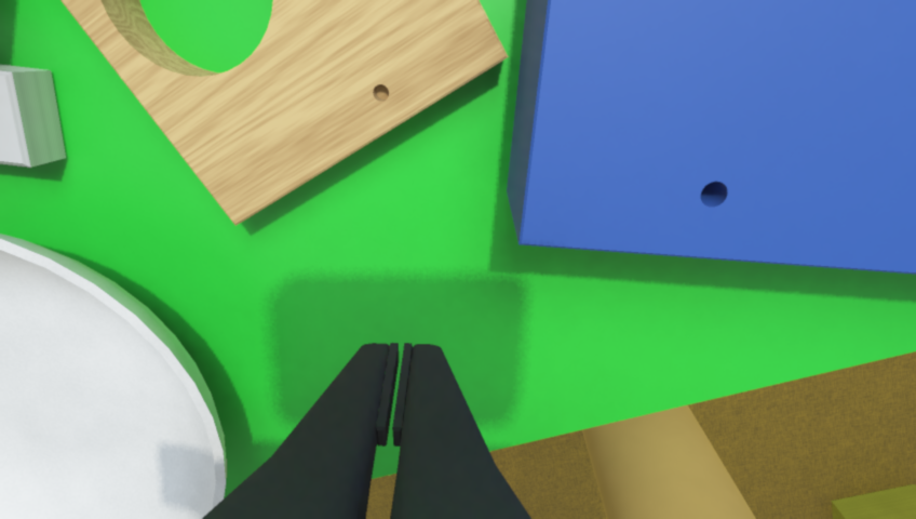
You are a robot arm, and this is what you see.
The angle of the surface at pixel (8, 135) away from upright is 90 degrees.
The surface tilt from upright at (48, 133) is 0 degrees.
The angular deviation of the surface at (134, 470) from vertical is 66 degrees.
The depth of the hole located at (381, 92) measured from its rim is 0.005 meters.
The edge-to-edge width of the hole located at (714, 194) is 0.005 meters.
